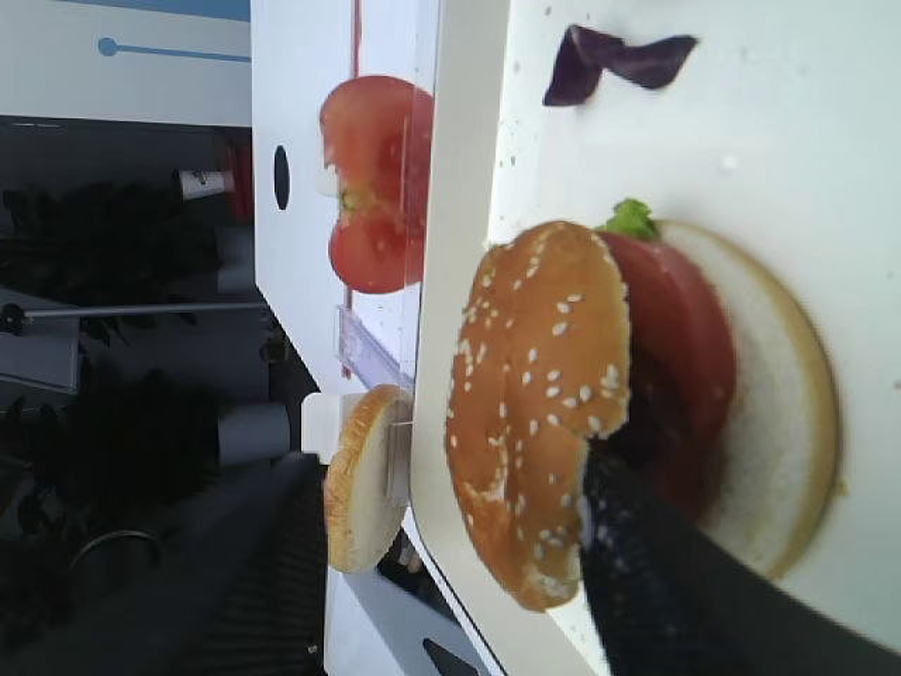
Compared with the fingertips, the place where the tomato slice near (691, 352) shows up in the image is higher.
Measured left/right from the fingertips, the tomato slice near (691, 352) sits 5.4 cm right.
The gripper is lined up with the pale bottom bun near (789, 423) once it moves 7.0 cm right and 0.1 cm up.
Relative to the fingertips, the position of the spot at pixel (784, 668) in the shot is lower.
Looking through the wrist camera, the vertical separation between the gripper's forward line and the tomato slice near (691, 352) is 1.0 cm up.
